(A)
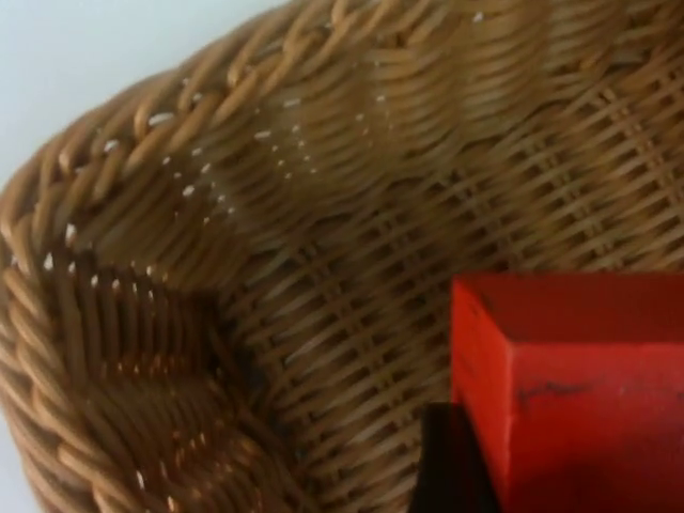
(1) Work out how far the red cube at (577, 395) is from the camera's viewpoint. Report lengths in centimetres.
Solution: approximately 8cm
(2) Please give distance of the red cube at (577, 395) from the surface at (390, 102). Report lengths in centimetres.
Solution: approximately 9cm
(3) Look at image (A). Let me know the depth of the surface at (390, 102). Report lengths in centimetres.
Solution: approximately 15cm
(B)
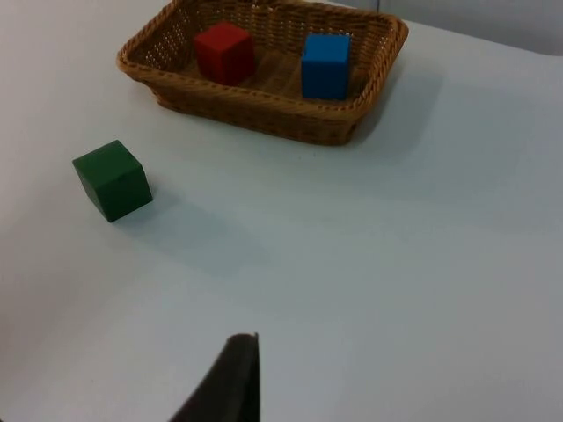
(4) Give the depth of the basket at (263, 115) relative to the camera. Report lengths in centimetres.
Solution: approximately 57cm
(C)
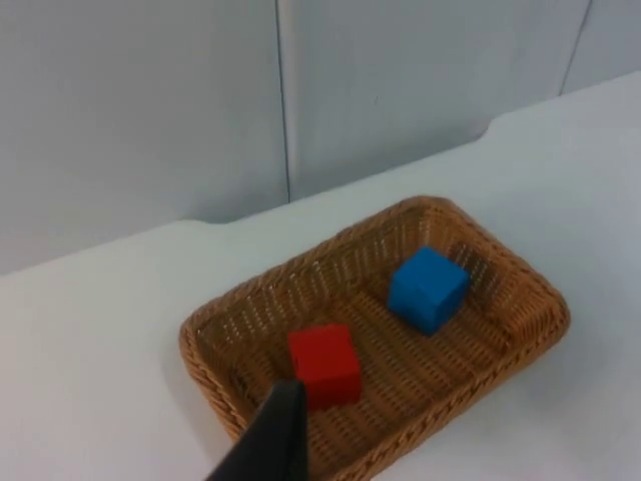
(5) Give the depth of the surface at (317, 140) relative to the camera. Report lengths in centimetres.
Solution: approximately 69cm
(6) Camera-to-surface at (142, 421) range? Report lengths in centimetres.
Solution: approximately 52cm
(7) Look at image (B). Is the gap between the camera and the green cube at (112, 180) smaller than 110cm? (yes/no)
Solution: yes
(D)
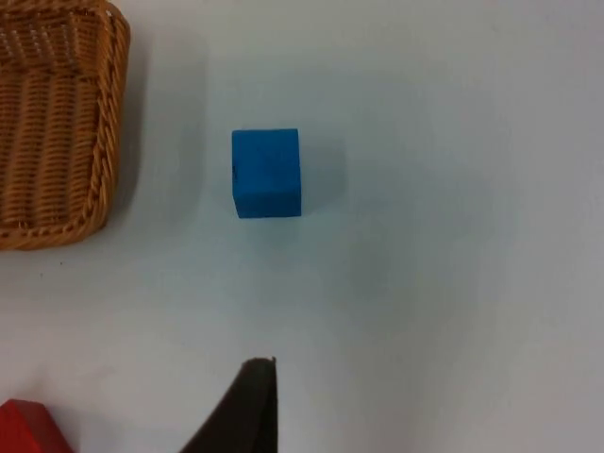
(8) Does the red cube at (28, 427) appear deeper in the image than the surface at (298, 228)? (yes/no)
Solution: no
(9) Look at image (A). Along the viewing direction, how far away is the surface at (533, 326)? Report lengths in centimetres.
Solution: approximately 9cm
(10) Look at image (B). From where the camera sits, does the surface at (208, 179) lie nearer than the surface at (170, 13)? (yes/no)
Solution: yes
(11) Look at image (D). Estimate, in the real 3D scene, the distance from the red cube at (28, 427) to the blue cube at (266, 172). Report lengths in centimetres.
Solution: approximately 22cm
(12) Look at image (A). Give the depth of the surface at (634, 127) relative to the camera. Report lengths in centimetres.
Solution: approximately 19cm
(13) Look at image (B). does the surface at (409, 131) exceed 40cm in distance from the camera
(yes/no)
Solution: yes
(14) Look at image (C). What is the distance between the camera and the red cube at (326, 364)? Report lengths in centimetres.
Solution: approximately 49cm
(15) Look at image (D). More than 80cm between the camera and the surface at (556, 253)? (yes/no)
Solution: no
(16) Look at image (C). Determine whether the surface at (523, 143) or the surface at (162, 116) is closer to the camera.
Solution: the surface at (162, 116)
